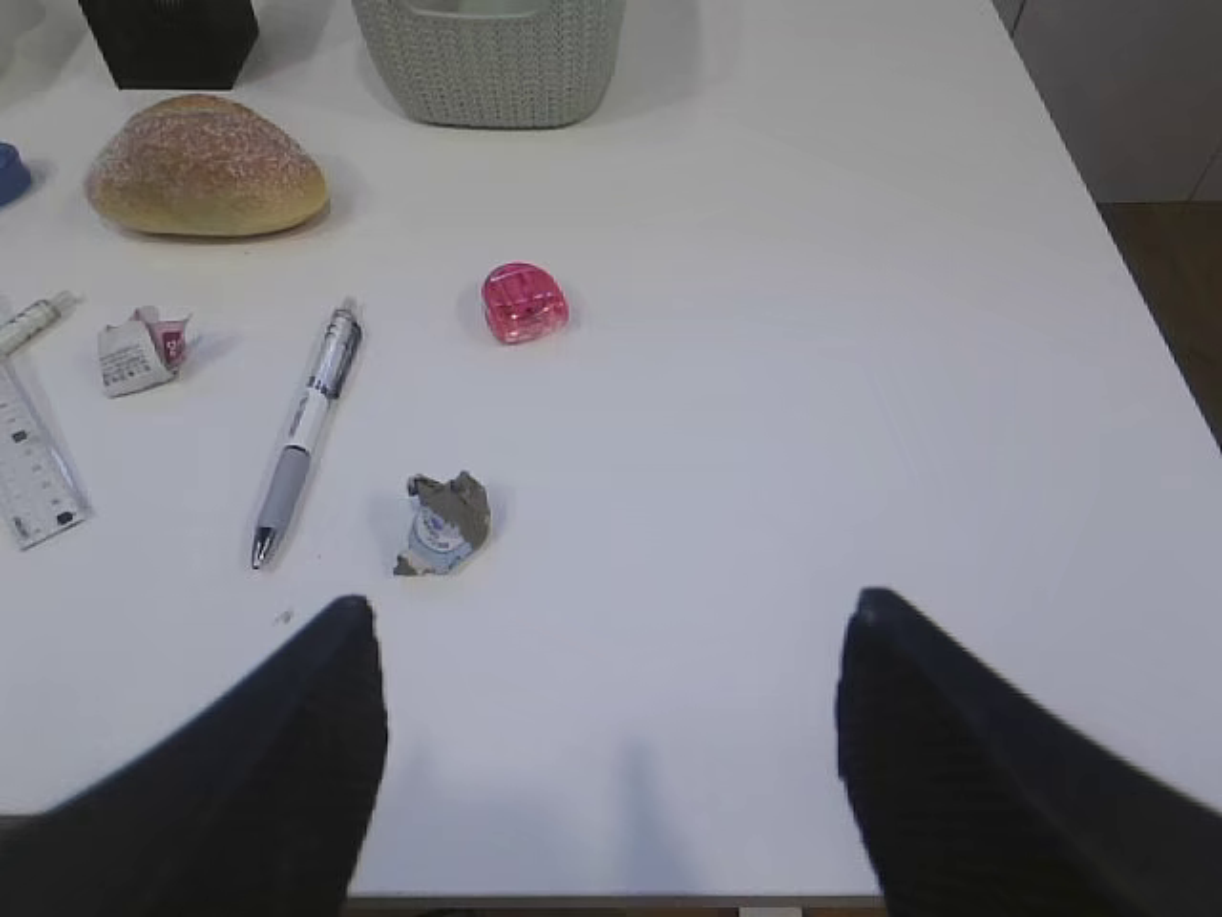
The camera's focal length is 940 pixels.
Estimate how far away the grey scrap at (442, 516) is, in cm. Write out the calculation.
Real span ≈ 3.7 cm
Opposite edges: (442, 482), (442, 574)
Apparent span = 574 - 482 = 92 px
Depth = focal length × real span / apparent span = 940 × 3.7 / 92 = 37.8 cm
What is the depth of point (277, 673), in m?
0.096
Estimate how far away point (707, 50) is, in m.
0.608
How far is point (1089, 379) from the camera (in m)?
0.434
